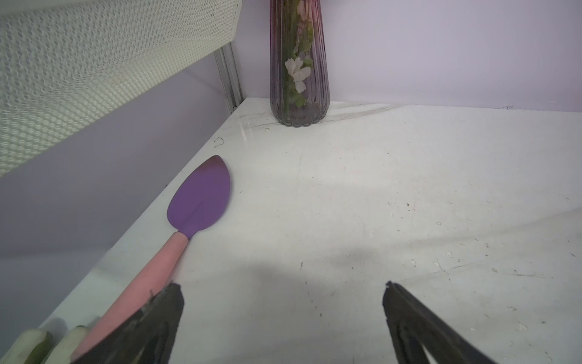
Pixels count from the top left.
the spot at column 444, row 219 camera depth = 206 mm.
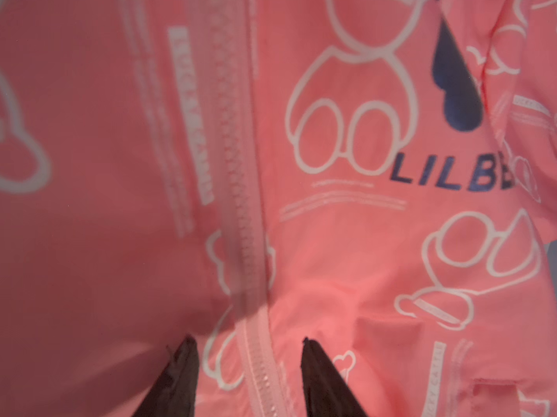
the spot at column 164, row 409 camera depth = 62 mm.
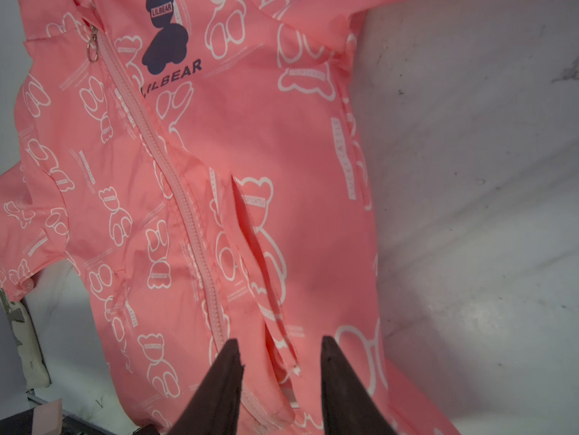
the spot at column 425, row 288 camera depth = 162 mm.
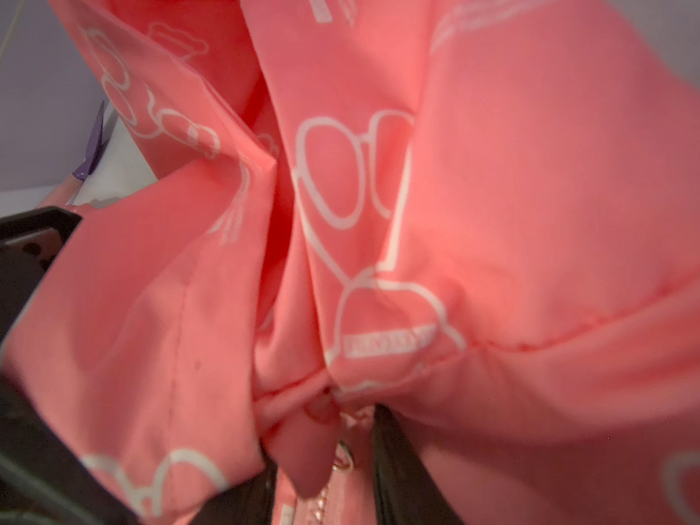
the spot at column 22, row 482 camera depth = 55 mm.
